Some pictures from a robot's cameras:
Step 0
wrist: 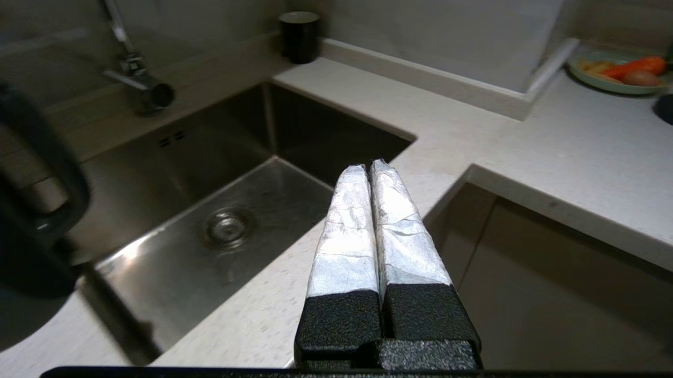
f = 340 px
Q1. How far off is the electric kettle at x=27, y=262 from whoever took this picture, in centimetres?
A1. 30.7 centimeters

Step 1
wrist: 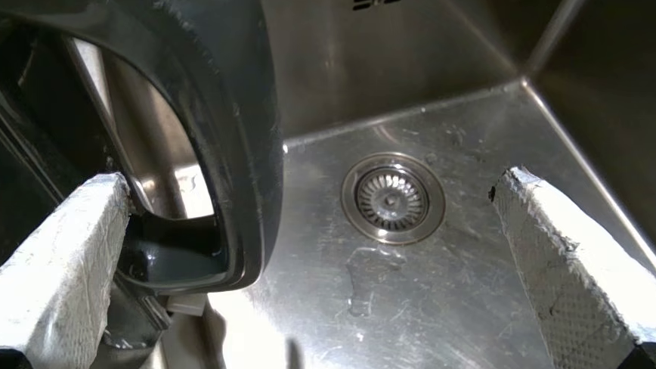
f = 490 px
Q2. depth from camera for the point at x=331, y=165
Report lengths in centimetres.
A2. 59.5 centimeters

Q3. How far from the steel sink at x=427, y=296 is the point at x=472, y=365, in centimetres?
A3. 7.8 centimeters

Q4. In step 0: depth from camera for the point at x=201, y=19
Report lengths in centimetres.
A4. 71.1 centimeters

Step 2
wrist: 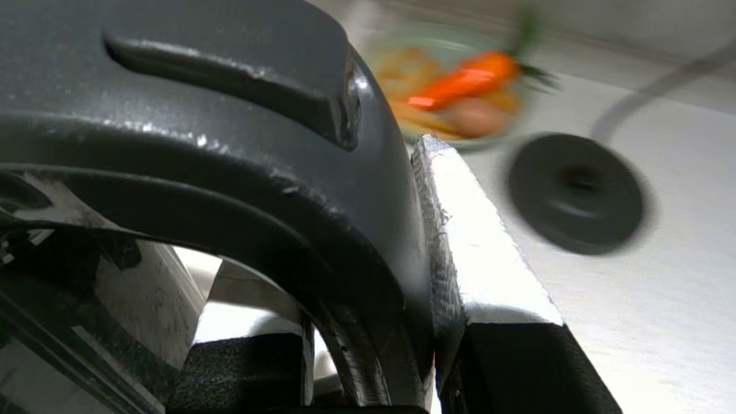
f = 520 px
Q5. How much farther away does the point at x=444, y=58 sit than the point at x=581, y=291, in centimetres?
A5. 16.1 centimeters

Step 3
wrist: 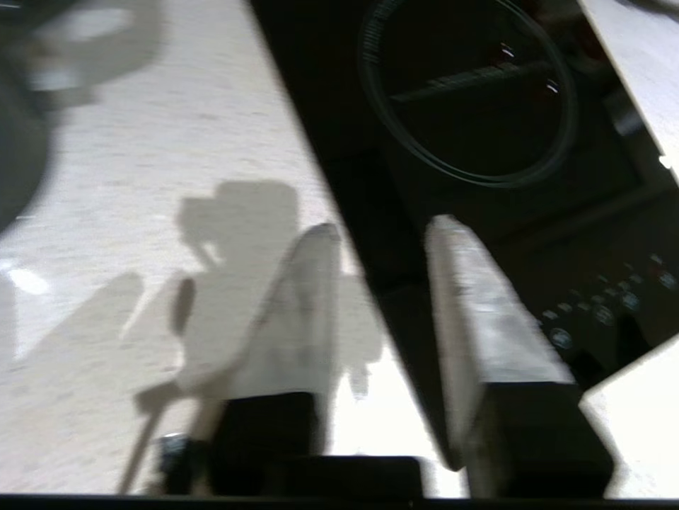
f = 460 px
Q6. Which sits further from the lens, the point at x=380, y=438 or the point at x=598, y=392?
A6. The point at x=598, y=392

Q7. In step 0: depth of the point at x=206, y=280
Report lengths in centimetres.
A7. 63.9 centimeters

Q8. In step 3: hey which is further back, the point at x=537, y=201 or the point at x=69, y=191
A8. The point at x=537, y=201

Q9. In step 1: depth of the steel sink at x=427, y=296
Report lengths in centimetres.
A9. 52.5 centimeters

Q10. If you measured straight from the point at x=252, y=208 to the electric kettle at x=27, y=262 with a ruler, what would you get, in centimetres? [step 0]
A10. 48.2 centimeters

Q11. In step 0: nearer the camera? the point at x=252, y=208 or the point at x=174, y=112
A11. The point at x=174, y=112

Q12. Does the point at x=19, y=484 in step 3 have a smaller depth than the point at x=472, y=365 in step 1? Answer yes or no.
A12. Yes

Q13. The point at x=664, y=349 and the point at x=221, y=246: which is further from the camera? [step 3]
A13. The point at x=664, y=349

